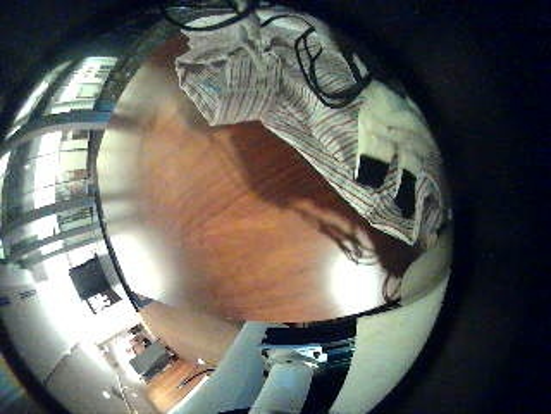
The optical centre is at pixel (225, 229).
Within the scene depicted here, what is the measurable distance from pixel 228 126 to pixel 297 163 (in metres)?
0.07

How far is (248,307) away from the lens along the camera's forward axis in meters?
0.13

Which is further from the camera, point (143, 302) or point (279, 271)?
point (143, 302)

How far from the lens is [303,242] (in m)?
0.09

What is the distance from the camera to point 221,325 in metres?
1.40

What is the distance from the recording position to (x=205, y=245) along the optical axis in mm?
136

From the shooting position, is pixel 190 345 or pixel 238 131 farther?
pixel 190 345

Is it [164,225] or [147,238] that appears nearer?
[164,225]

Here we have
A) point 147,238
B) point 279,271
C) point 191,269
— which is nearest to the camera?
point 279,271

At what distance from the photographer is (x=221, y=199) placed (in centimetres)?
11.3

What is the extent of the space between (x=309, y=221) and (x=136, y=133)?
11.00 inches

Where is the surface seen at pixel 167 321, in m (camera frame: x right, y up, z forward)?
(-1.285, -2.106, 2.399)

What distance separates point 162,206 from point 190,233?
0.06 meters

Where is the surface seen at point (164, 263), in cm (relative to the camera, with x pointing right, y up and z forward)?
(-9.7, -5.4, 19.4)

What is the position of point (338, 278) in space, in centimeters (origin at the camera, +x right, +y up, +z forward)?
(9.0, -3.9, 7.6)

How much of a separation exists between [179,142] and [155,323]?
4.63m

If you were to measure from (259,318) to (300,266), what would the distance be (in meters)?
0.08

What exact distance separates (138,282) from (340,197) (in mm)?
441

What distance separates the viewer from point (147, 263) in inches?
9.22

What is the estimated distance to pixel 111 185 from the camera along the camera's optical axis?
276 mm

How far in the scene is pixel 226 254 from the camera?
12.5 cm

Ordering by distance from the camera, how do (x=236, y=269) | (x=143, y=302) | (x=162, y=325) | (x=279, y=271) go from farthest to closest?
(x=162, y=325), (x=143, y=302), (x=236, y=269), (x=279, y=271)

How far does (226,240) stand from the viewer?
121 mm
